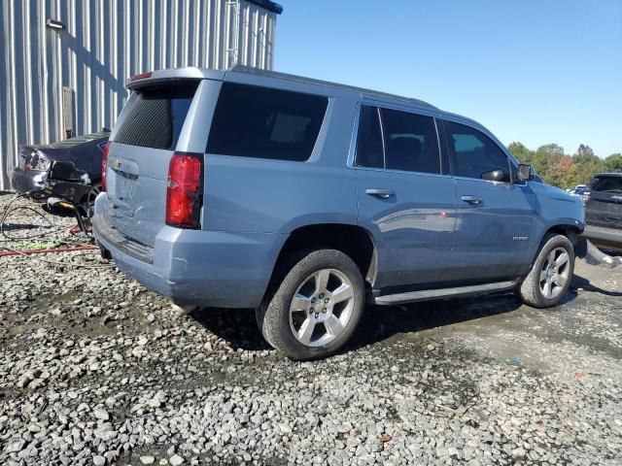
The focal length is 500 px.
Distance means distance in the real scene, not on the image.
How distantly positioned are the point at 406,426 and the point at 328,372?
754 mm

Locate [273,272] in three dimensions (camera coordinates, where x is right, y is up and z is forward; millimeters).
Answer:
(-251, -264, 3346)

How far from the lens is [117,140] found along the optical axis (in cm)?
392

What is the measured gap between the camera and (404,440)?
2695 mm

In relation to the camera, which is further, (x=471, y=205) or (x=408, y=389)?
(x=471, y=205)

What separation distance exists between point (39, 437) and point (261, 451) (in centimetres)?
109

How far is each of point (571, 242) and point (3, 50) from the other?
11052mm

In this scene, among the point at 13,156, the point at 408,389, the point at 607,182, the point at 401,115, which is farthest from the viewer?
the point at 13,156

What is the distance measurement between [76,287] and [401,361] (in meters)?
3.07

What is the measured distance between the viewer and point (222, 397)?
2967 mm

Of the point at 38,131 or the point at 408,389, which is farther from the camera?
the point at 38,131

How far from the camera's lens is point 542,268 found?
5.30 metres

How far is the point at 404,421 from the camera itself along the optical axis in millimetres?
2879

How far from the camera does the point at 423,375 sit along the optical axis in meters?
3.48

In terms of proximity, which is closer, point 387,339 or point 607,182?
point 387,339

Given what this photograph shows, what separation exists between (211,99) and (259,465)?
81.3 inches

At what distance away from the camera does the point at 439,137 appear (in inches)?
167

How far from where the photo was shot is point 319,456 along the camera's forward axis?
2498 mm

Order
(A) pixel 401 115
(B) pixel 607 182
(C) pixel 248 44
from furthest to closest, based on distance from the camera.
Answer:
(C) pixel 248 44
(B) pixel 607 182
(A) pixel 401 115

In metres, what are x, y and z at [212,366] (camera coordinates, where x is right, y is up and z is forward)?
(-0.66, -0.90, 3.36)

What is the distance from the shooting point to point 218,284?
120 inches

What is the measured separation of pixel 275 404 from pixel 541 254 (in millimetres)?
3521

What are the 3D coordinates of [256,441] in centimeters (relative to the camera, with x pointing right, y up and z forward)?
(-28, -108, 258)
